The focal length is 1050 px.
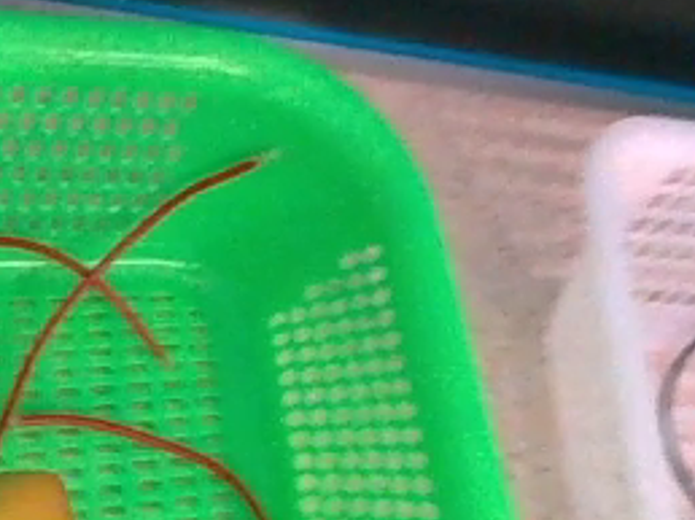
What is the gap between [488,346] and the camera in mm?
426

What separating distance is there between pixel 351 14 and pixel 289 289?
0.563 ft

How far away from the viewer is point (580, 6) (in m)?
0.493

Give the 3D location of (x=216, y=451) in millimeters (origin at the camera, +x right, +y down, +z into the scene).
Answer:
(-43, 63, 365)

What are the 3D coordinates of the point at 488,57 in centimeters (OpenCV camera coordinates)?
(7.1, -10.1, 51.6)

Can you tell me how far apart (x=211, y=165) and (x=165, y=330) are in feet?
0.210

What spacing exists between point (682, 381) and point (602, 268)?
0.140 meters

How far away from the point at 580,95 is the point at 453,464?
0.282 m

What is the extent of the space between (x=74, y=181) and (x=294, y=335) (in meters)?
0.089

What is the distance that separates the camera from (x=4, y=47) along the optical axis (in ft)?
0.992

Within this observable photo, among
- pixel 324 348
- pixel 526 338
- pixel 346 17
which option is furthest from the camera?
pixel 346 17

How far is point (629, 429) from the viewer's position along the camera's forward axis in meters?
0.306

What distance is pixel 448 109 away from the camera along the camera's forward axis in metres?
0.475

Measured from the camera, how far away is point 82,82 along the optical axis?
316 millimetres

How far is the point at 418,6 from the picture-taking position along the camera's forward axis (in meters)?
0.483

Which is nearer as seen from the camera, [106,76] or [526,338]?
[106,76]

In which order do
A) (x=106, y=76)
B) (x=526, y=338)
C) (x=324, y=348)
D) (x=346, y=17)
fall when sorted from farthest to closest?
1. (x=346, y=17)
2. (x=526, y=338)
3. (x=324, y=348)
4. (x=106, y=76)

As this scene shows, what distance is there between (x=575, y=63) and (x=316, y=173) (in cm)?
24.6

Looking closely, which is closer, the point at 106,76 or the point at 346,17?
the point at 106,76

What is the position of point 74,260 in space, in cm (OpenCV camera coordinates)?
(-9.3, -0.1, 37.4)

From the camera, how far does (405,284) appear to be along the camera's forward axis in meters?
0.318

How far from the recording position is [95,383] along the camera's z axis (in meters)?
0.361
